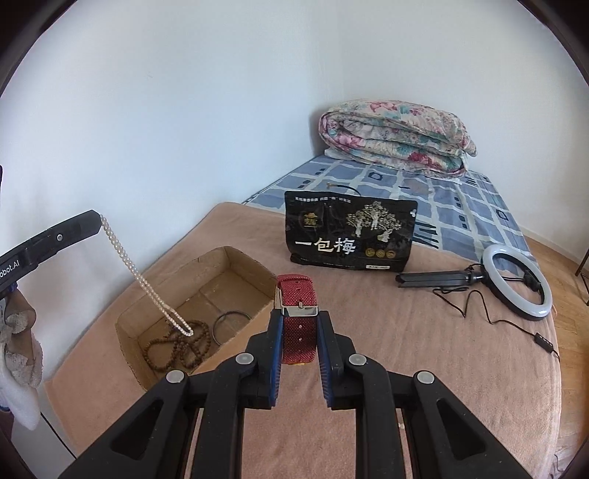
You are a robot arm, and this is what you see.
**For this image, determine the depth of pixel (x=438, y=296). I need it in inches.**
Its depth is about 14in.

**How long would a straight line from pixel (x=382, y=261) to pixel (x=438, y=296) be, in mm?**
It's about 134mm.

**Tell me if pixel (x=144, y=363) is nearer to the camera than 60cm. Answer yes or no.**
yes

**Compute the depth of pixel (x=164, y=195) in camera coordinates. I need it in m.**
0.47m from the camera.

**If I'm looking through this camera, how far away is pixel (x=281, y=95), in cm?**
71cm.

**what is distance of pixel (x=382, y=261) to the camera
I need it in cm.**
It's roughly 40cm from the lens.

